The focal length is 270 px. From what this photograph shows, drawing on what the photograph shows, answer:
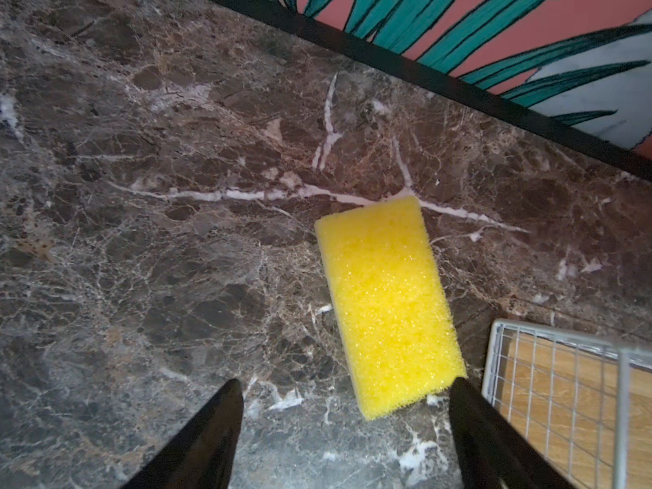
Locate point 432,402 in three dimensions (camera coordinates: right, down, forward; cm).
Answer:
(7.2, 10.0, 18.3)

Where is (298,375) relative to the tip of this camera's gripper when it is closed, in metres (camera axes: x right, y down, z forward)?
(-0.023, 0.029, 0.080)

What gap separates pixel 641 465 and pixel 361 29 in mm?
367

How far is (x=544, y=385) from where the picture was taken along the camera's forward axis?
0.587ft

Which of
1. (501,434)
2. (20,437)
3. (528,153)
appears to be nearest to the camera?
(501,434)

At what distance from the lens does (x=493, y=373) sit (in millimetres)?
184

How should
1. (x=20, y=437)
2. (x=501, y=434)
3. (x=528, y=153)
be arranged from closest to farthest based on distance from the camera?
(x=501, y=434)
(x=20, y=437)
(x=528, y=153)

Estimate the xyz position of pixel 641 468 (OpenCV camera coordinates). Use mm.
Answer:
(221, 146, 180)

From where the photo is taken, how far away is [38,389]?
0.535 ft

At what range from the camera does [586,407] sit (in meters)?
0.18

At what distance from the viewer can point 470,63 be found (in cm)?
22.0

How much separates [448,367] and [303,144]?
167 mm

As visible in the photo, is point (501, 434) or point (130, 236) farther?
point (130, 236)

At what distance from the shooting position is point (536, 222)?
20.5cm

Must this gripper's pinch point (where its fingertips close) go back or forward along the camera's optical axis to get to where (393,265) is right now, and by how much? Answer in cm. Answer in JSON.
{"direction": "forward", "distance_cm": 7.2}

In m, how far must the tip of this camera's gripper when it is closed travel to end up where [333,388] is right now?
0.09

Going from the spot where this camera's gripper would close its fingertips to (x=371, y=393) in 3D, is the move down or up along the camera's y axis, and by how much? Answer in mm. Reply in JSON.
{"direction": "down", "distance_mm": 34}

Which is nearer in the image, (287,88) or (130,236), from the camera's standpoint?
(130,236)

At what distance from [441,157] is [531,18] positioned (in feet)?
0.34

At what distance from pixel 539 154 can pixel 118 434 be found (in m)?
0.34

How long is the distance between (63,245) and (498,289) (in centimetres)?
28.4

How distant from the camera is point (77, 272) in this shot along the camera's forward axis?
17.1 centimetres

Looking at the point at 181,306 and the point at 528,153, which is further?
the point at 528,153

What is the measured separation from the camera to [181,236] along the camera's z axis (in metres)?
0.18

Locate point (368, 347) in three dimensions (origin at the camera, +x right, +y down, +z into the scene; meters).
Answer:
(0.026, 0.057, 0.163)

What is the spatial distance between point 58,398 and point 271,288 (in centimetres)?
12.5

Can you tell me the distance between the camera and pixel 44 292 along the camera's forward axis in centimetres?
16.8
